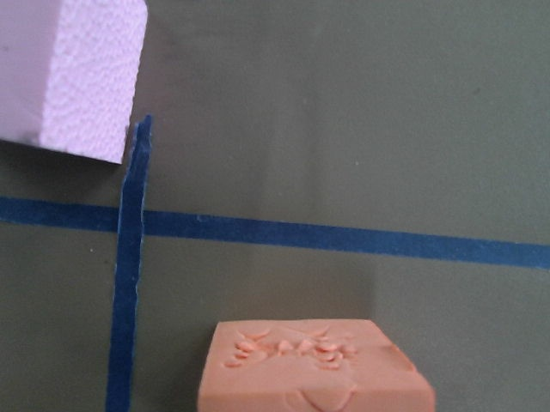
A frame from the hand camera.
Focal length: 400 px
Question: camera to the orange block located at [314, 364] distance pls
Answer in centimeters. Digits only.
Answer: 11.9

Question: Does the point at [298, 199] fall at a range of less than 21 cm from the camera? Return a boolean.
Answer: true

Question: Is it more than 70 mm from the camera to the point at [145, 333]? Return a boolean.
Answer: true

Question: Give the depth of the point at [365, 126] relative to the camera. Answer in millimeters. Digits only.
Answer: 163

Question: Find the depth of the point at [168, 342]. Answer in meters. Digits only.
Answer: 0.161

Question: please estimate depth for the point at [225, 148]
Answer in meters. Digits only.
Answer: 0.160

